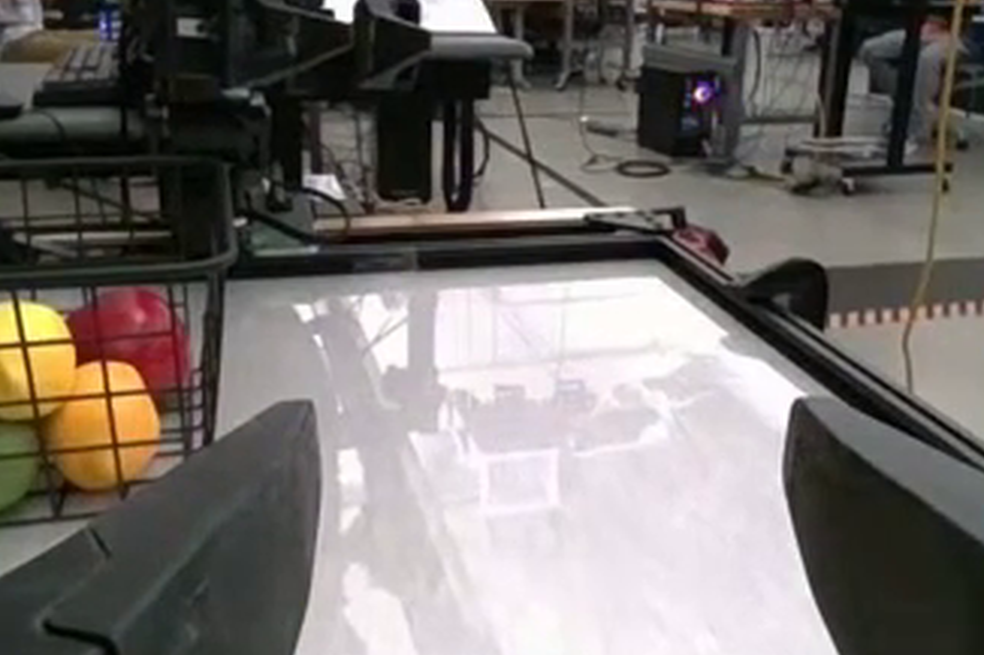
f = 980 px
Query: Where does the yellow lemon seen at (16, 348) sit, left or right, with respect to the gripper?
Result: left
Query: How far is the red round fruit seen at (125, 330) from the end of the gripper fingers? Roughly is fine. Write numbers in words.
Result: four hundred twenty-six millimetres
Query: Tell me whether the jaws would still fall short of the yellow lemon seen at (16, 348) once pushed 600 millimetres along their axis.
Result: no
